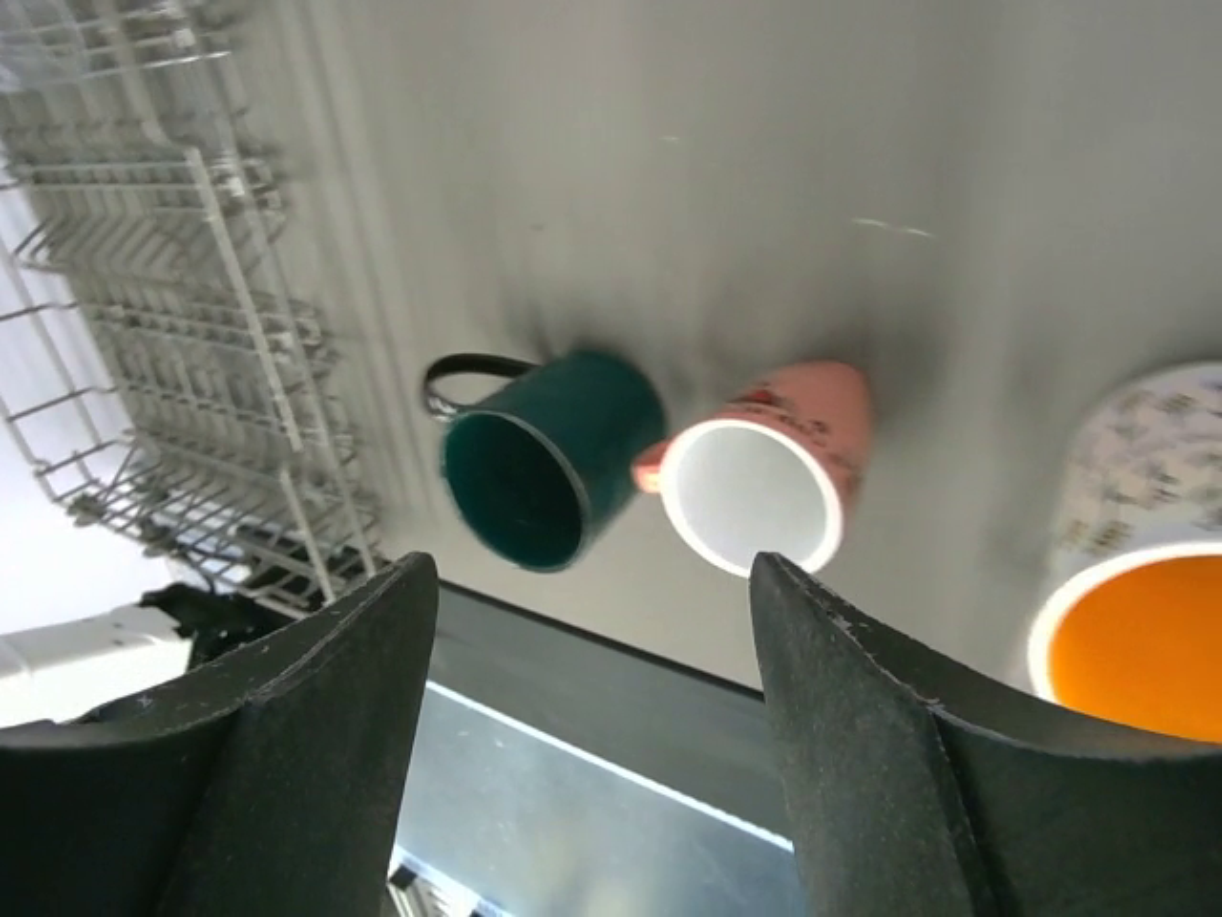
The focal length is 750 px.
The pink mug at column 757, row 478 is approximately 8.7cm in width.
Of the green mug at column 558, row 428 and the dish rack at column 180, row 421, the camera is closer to the green mug.
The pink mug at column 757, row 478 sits 27.8cm from the camera.
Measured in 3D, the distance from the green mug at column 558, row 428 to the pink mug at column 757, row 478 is 9.6cm.
